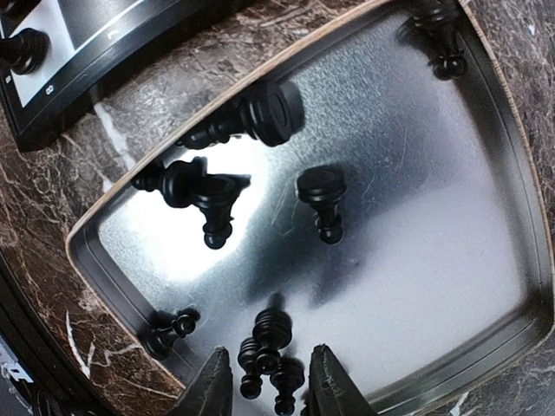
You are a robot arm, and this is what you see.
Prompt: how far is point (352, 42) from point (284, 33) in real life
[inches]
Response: 0.9 inches

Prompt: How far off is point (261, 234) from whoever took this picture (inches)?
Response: 4.1 inches

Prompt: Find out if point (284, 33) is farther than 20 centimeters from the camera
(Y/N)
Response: N

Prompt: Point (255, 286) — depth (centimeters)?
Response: 11.2 centimeters

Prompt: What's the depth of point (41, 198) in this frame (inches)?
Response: 4.3 inches

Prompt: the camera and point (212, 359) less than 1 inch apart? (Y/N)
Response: N

